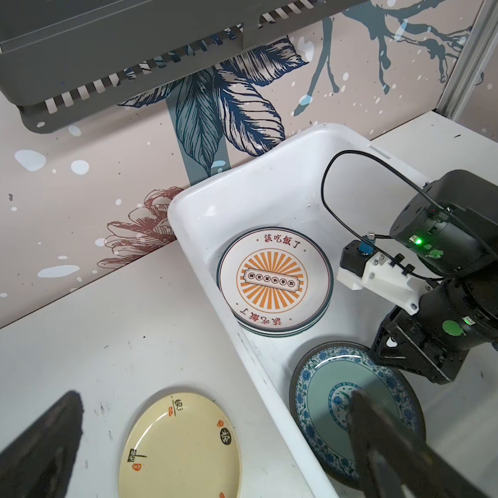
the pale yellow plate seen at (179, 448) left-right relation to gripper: Left.
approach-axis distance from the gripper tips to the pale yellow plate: 15 cm.
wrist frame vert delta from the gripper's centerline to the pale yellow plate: Down 30 cm.
